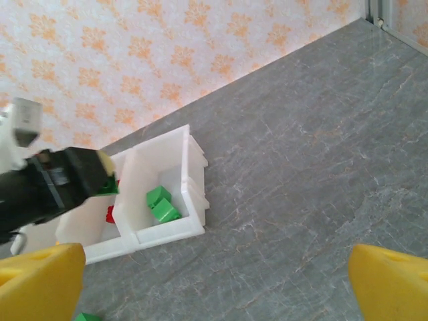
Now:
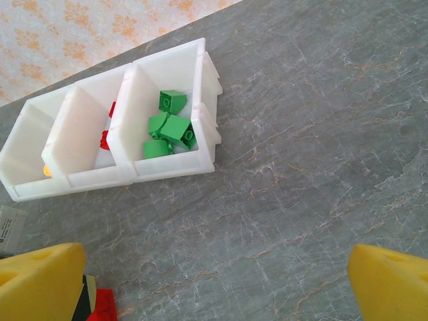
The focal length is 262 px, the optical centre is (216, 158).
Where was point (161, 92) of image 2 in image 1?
[157, 170]
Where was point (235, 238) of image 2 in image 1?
[226, 291]
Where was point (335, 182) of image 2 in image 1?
[304, 231]
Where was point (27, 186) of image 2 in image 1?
hidden
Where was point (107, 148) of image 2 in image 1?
[112, 222]
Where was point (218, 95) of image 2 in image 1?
[204, 168]
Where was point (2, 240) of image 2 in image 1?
hidden
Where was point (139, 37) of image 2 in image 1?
[137, 123]
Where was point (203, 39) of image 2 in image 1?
[187, 126]
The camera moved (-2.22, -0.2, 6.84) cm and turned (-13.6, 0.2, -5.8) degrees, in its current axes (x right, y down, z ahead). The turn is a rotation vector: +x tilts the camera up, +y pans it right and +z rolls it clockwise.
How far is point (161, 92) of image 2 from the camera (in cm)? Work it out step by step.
In image 1: (157, 170)
Lens distortion: small
Corrected for the turn = (157, 170) rotated by (13.6, -0.2, 5.8) degrees = (157, 101)
Shift in y = 101 - 92 = 9 px, too small to triangulate
Depth by eye ≈ 40.8 cm
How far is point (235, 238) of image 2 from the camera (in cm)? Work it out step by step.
In image 1: (226, 291)
Lens distortion: small
Corrected for the turn = (226, 291) rotated by (13.6, -0.2, 5.8) degrees = (215, 220)
Shift in x = 215 - 235 = -20 px
Pixels from centre = 215 - 216 = -1 px
Depth = (focal length * move right - pixels from centre * move ahead) / shift = (262 * (-2.22) - (-1) * 6.84) / (-20) = (-581.64 - (-6.84)) / (-20) = -574.8 / (-20) = 28.7 cm
